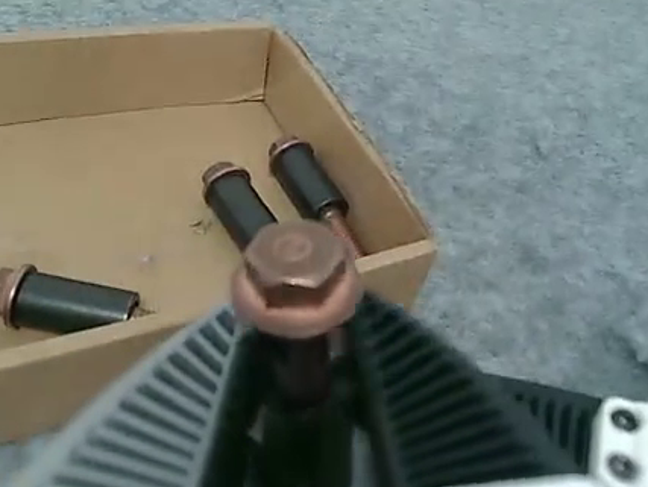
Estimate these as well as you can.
**Say the depth of the spot at <111, 264>.
(A) 52.3 centimeters
(B) 25.4 centimeters
(C) 6.0 centimeters
(D) 12.3 centimeters**
B

**How far back from the lens is the spot at <325, 59>?
(A) 38.9 centimeters
(B) 57.3 centimeters
(C) 123.8 centimeters
(D) 84.2 centimeters**
A

**Which of the spot at <114, 471> and the spot at <172, 204> is at the front, depth-wise?
(A) the spot at <114, 471>
(B) the spot at <172, 204>**
A

**camera to the spot at <102, 458> longer than camera to the spot at <284, 119>?
(A) Yes
(B) No**
B

**For this image, determine the depth of the spot at <474, 384>.
(A) 9.2 centimeters
(B) 17.4 centimeters
(C) 4.9 centimeters**
A

**Using depth, how far is the spot at <102, 458> from the spot at <325, 59>?
(A) 33.4 centimeters
(B) 51.0 centimeters**
A

